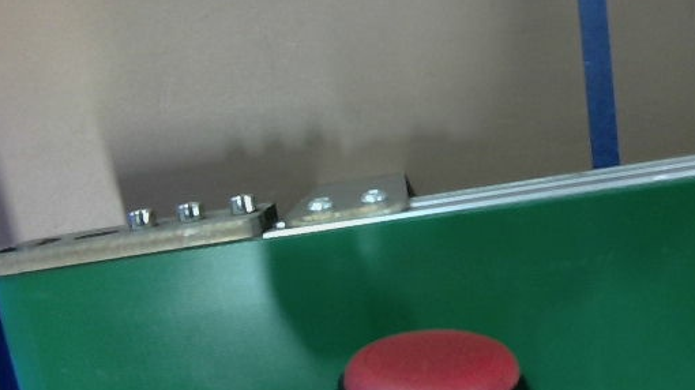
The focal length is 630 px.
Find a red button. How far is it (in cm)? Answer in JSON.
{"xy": [435, 371], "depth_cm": 13.8}
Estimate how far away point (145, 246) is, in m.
0.169
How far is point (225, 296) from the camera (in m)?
0.172
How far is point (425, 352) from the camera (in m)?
0.148
